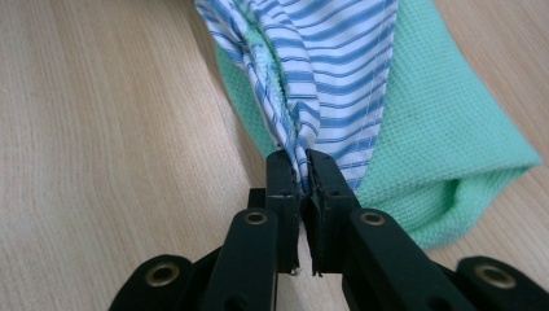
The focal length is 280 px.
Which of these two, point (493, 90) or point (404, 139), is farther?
point (493, 90)

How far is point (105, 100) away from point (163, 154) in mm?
37

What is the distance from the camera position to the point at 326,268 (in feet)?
0.25

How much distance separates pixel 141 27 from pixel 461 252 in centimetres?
18.9

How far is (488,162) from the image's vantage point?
0.13m

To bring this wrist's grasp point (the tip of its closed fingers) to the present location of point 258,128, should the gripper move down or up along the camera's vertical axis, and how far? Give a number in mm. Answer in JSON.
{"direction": "up", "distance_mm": 18}

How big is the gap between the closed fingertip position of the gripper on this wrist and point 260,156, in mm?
22

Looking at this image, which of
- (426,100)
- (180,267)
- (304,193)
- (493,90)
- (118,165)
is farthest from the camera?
(493,90)

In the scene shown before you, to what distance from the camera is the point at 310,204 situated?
8.6cm

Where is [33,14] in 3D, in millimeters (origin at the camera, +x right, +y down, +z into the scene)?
(-114, -66, 133)

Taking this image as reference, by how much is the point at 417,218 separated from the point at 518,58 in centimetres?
13.9

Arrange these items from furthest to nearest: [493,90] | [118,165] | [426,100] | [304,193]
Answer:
[493,90]
[426,100]
[118,165]
[304,193]

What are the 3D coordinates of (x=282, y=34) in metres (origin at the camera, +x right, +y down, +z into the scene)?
(0.003, -0.043, 0.100)

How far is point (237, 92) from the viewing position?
0.13 m

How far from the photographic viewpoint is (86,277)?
4.01 inches

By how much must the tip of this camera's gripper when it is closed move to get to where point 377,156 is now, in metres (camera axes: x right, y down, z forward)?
(0.035, -0.006, 0.006)

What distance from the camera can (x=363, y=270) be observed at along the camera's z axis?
0.06m

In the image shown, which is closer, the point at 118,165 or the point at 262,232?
the point at 262,232

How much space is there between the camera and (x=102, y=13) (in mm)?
139

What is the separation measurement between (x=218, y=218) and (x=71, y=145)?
0.07m

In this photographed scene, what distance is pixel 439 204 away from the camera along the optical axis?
135mm

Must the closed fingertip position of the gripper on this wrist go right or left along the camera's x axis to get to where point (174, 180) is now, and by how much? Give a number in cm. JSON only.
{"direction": "left", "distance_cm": 5.1}

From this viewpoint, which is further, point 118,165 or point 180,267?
point 118,165

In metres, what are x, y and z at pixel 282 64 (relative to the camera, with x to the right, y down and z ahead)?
(0.003, -0.031, 0.096)

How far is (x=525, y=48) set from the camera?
0.19 meters

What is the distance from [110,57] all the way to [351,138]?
0.385ft

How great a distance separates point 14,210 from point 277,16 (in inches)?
4.86
